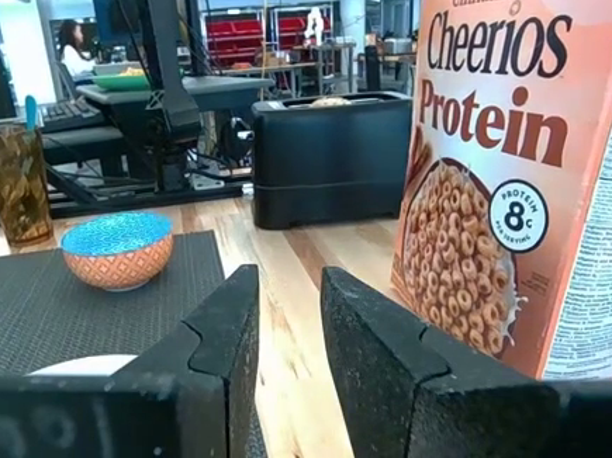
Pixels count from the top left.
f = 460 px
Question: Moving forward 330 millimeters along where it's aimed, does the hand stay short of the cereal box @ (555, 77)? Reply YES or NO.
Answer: NO

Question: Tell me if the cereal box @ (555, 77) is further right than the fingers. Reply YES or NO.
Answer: YES

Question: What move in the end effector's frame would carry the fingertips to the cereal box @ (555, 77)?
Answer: 147 millimeters right, 37 millimeters up, 145 millimeters forward

